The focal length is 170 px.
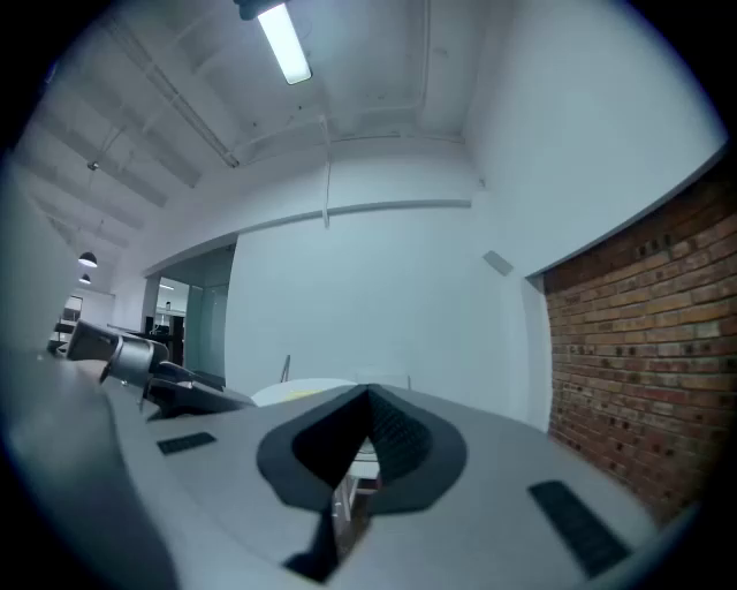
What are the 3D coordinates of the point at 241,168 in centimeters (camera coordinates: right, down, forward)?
(-172.6, -171.2, 170.2)

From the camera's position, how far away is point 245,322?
4.272 feet

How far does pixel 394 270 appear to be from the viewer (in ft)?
4.044

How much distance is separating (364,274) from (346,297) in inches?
8.39

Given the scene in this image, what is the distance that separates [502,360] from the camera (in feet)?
3.339

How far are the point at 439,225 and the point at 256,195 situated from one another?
73.52 inches

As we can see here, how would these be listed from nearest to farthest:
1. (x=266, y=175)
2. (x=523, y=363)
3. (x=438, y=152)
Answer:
(x=523, y=363), (x=438, y=152), (x=266, y=175)

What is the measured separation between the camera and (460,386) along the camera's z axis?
1.021 meters

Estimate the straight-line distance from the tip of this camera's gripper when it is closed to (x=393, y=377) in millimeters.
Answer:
1066

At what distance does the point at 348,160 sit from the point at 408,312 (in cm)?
154.7

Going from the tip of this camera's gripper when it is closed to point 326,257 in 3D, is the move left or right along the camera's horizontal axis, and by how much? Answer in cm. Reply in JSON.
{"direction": "left", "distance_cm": 33.4}

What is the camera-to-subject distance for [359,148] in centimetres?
147.3

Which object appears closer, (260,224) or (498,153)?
(498,153)

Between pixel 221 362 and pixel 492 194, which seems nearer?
pixel 492 194

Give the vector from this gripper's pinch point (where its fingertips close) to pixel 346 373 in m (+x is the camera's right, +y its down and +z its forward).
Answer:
(-0.158, 0.477, 1.022)

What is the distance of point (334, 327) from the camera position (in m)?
1.202

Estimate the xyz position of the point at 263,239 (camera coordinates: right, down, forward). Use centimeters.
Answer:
(-100.7, -54.0, 144.7)

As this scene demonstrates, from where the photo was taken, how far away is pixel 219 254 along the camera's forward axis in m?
3.086

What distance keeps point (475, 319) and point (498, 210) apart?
874 millimetres

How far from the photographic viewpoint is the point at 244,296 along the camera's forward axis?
1.351 metres

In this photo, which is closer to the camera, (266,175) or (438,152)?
(438,152)

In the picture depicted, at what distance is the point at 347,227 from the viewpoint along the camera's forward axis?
4.434ft

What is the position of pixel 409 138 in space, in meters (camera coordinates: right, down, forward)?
(0.412, -1.657, 1.438)

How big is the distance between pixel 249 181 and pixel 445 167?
84.89 inches

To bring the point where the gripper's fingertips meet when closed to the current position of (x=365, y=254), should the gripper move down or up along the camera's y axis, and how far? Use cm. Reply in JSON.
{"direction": "up", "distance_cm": 37.1}

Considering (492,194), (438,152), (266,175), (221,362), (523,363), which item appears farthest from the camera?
(221,362)

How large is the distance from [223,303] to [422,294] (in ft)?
12.793
